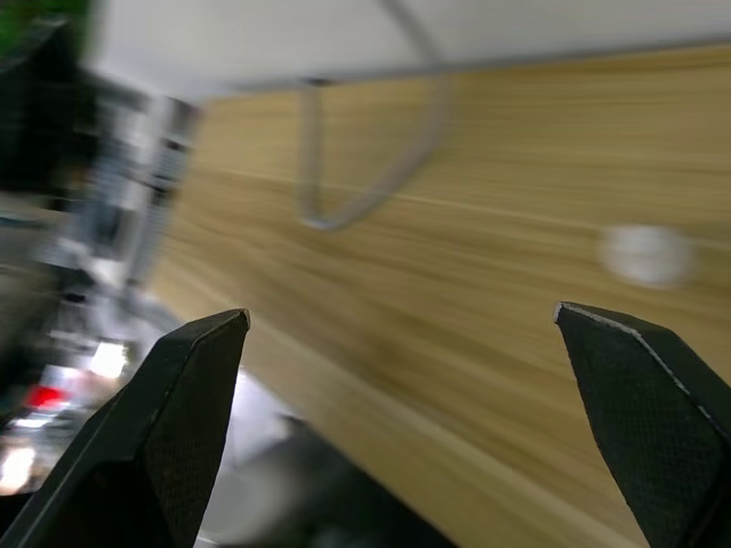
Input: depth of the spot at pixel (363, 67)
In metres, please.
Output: Around 0.392 metres
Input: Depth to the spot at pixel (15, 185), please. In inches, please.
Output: Around 7.0 inches
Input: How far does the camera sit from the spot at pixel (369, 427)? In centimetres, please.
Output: Around 31.9 centimetres
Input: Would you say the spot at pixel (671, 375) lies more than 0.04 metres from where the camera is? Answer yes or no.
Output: Yes
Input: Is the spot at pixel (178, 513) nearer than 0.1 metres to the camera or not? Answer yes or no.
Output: Yes
